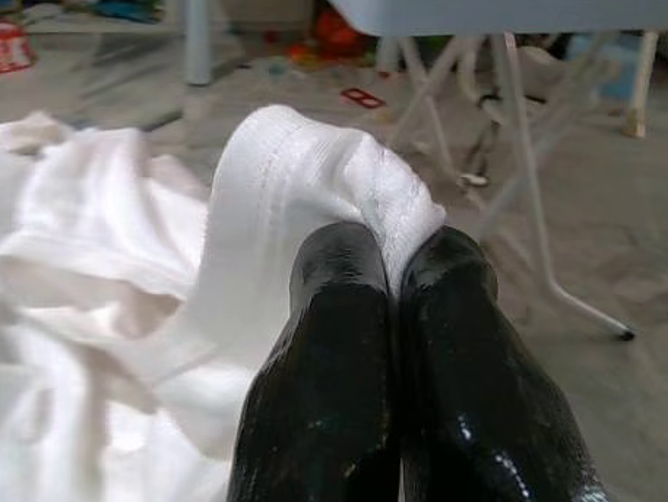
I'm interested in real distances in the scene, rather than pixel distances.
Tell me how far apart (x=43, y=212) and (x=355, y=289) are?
0.806 feet

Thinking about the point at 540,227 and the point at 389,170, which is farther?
the point at 540,227

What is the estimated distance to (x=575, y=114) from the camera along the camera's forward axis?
897 mm

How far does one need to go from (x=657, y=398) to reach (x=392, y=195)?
1.15 metres

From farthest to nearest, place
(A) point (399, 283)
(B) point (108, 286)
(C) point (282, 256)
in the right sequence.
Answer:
(B) point (108, 286) → (C) point (282, 256) → (A) point (399, 283)

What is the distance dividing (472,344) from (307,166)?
4.8 cm

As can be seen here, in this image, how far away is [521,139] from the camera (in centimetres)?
87.1

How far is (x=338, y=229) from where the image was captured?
8.7 centimetres

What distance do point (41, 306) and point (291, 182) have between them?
18.0 cm

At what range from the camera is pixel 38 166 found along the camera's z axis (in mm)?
304

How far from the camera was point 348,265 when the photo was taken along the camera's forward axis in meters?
0.08

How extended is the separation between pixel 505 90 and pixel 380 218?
814mm

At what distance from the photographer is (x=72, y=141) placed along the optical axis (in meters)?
0.34

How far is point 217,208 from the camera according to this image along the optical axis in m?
0.12

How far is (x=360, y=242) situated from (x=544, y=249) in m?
1.01

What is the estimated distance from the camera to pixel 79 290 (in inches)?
9.51

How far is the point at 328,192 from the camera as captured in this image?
0.322 ft

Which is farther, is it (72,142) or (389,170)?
(72,142)

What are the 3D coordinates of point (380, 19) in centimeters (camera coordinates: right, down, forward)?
(3.8, -18.8, 47.3)

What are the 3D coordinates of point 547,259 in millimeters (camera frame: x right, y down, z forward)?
(369, 15, 1020)

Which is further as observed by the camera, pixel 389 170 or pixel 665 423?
pixel 665 423

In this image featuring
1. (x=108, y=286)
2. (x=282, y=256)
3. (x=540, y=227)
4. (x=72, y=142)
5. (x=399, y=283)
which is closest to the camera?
(x=399, y=283)

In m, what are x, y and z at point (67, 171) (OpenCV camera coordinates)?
(-0.137, -0.041, 0.305)
